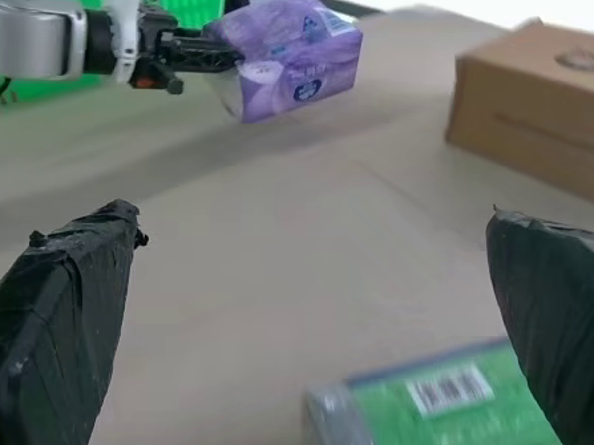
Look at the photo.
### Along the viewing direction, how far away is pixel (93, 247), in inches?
3.0 inches

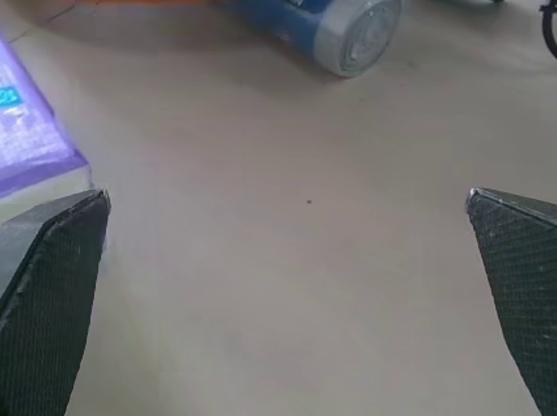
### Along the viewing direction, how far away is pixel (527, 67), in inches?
12.4 inches

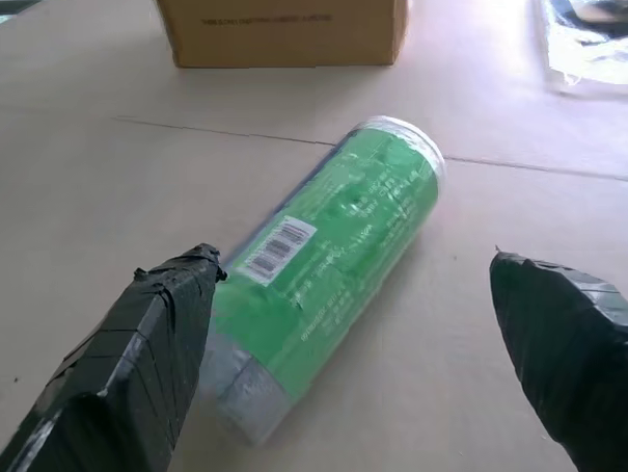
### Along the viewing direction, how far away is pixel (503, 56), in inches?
12.4 inches

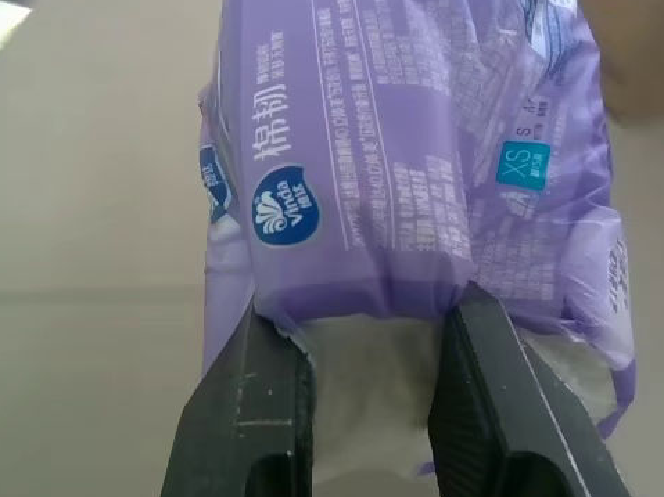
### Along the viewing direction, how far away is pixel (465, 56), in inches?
4.1 inches

